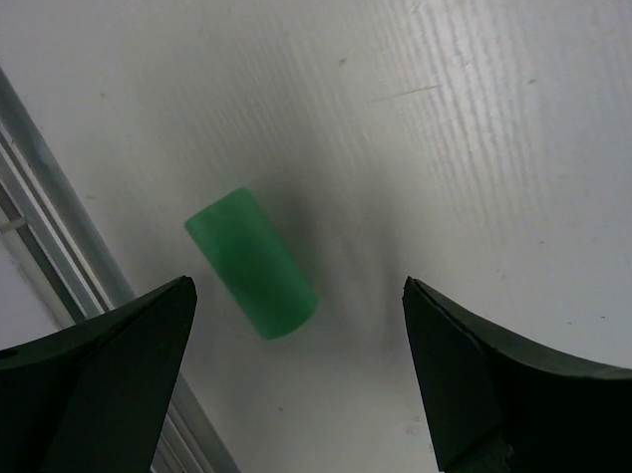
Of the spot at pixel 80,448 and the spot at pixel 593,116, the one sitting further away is the spot at pixel 593,116.
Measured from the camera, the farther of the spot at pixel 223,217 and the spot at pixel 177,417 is the spot at pixel 177,417.
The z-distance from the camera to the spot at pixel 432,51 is 147 mm.
